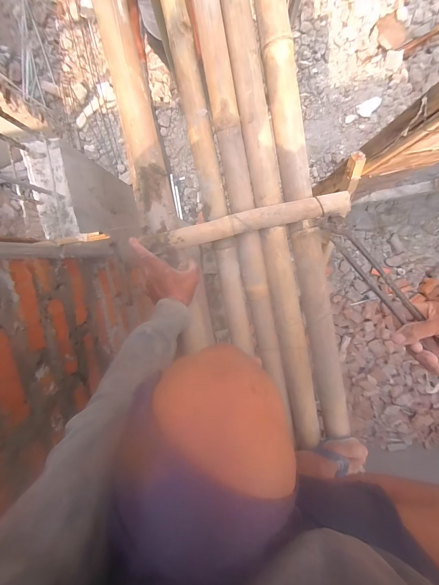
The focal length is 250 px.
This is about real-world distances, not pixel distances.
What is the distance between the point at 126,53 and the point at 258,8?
0.818 feet

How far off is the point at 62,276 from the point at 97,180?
327 millimetres

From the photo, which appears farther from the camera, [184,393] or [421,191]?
[421,191]

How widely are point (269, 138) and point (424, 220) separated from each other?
252.8 cm

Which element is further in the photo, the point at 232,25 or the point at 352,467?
the point at 352,467

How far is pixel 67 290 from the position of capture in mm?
514

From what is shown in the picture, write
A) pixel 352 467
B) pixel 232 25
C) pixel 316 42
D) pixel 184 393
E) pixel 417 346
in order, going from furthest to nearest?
pixel 316 42
pixel 352 467
pixel 232 25
pixel 417 346
pixel 184 393

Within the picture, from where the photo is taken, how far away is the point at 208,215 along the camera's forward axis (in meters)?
0.52

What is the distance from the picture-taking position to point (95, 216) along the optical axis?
2.201 feet

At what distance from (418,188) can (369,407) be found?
1.95 meters

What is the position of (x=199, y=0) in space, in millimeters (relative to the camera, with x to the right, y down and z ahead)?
(-33, -493, 429)

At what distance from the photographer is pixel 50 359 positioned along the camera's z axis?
43.8cm

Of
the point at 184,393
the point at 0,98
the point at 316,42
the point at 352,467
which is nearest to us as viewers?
the point at 184,393

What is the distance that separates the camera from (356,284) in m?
2.30

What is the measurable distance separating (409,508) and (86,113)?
2.97 metres

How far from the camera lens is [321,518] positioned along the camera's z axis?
0.33 metres

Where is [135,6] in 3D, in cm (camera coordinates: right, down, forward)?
(-47.3, -161.8, 143.6)

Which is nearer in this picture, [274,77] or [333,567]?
[333,567]

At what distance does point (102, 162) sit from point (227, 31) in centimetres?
218.5

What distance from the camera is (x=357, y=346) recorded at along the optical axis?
2261 mm

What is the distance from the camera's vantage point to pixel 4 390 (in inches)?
13.86

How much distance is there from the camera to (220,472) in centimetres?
13.5

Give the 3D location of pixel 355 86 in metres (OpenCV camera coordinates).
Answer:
(1.138, -1.717, 2.118)
